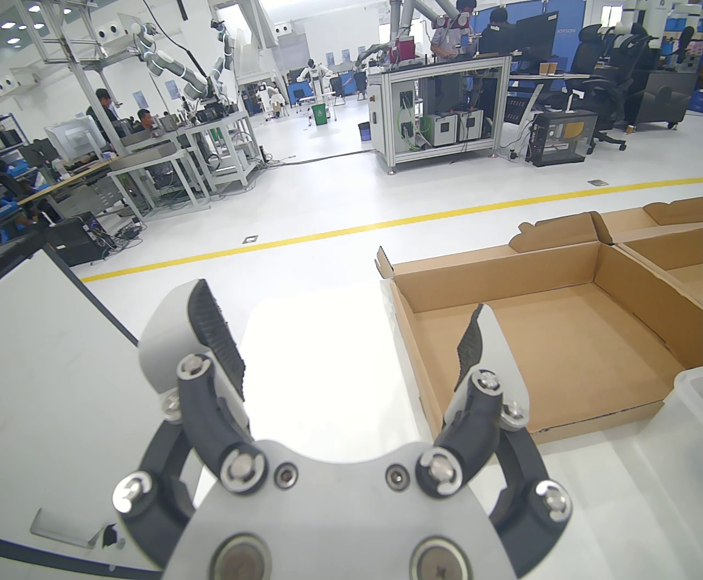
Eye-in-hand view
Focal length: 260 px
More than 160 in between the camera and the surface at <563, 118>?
No.

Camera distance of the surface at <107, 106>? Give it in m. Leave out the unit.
3.11

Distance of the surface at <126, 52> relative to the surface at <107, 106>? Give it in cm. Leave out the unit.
75

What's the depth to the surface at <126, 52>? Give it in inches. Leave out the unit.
108

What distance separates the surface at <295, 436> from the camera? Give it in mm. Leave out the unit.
300

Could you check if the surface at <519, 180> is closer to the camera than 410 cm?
Yes.

